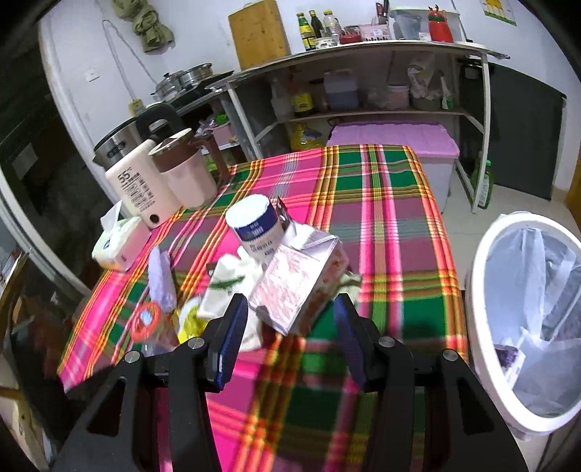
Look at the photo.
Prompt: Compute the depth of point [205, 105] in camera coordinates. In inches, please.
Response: Roughly 36.5 in from the viewpoint.

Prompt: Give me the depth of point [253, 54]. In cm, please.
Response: About 87.6 cm.

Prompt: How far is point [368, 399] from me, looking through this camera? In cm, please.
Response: About 11.9 cm.

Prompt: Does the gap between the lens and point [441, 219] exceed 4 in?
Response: yes

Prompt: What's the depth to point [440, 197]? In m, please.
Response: I'd estimate 0.741 m.

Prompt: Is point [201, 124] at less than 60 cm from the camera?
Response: no

